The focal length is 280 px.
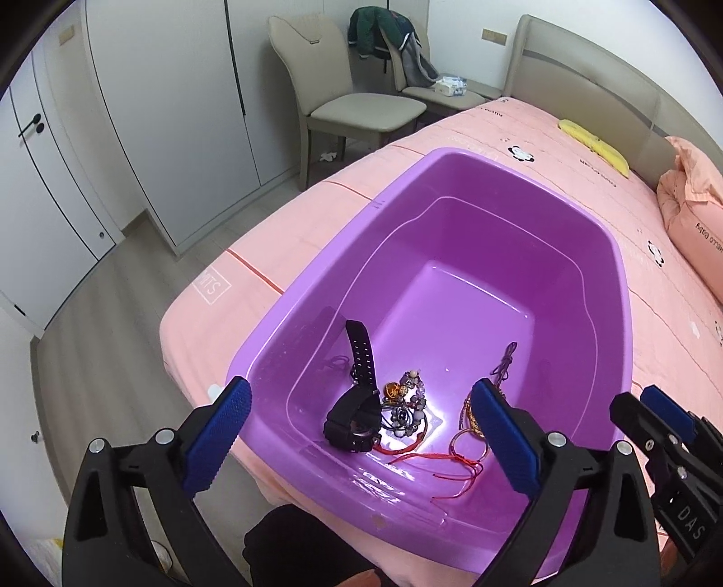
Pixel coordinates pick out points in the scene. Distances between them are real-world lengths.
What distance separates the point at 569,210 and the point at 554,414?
229 mm

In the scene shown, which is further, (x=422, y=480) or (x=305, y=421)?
(x=422, y=480)

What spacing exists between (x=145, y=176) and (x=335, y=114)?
76.5 centimetres

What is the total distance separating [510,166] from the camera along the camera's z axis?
63.1 centimetres

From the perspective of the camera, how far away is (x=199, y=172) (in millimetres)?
921

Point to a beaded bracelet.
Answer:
(407,398)

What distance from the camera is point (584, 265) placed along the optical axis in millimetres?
263

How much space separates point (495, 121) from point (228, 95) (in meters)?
1.075

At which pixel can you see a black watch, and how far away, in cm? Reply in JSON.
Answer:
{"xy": [355, 413], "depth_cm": 24.6}

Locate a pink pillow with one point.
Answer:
(692,212)

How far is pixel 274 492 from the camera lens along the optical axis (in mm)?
249

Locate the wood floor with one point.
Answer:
[91,316]

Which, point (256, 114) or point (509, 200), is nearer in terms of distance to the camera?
point (509, 200)

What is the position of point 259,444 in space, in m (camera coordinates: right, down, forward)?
(-0.051, 0.070, 0.117)

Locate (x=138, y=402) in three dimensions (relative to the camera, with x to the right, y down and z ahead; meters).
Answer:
(-0.856, 0.381, 0.750)

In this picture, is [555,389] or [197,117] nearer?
[555,389]

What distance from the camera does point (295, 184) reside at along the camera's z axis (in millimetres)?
1345

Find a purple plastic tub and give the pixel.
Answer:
(619, 289)

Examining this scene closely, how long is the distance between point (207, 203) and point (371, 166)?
86.9 cm

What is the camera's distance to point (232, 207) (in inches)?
46.49

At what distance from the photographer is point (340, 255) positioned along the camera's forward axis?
0.183 metres

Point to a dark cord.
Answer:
[504, 366]

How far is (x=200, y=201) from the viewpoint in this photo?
101.4 cm
